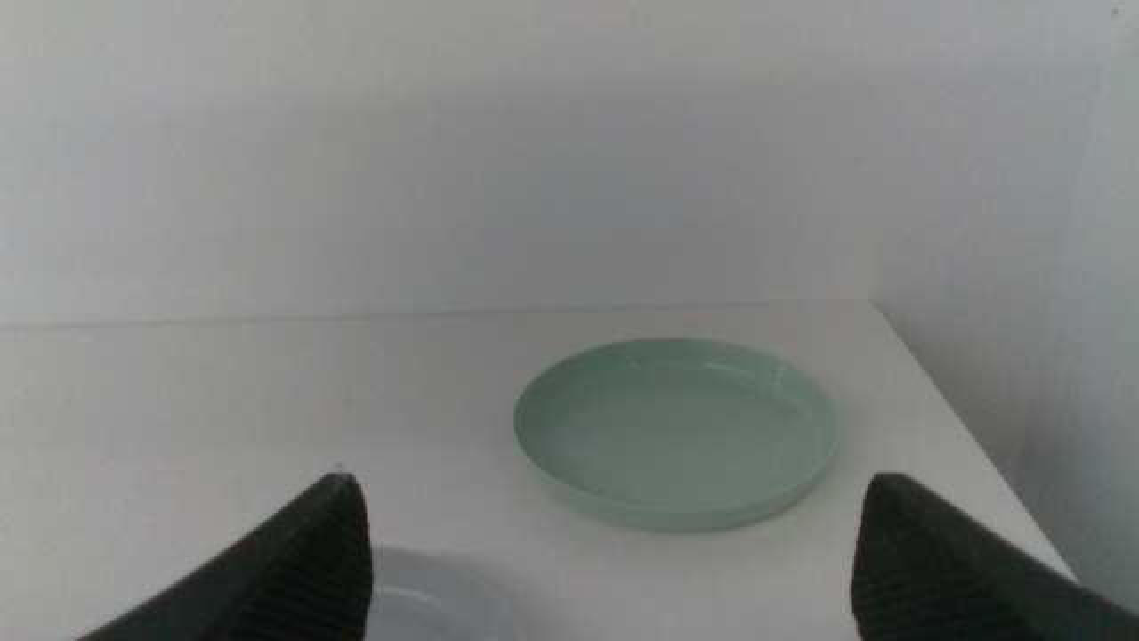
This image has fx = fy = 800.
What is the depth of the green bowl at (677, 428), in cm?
46.0
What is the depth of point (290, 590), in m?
0.09
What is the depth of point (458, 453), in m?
0.47
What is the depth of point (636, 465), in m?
0.46
